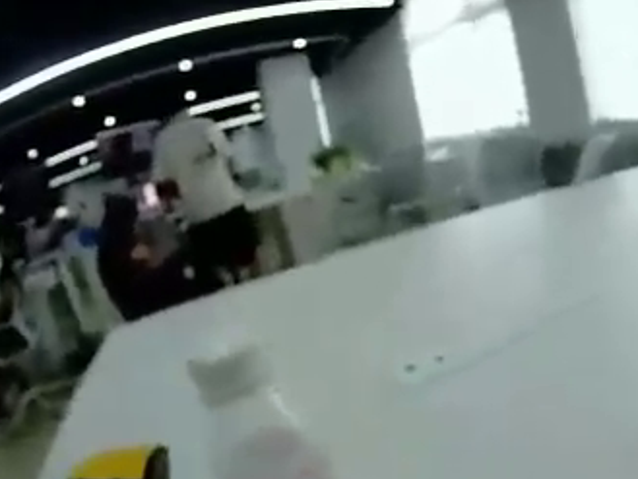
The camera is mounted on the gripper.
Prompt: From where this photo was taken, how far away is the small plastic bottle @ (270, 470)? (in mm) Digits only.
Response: 144

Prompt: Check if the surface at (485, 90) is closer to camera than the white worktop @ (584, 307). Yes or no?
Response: no

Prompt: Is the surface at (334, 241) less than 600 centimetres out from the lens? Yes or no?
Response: yes

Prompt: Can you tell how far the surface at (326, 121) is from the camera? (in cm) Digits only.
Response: 569.6

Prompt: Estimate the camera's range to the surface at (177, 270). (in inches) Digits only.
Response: 88.7

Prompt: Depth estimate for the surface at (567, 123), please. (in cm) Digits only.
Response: 250.8

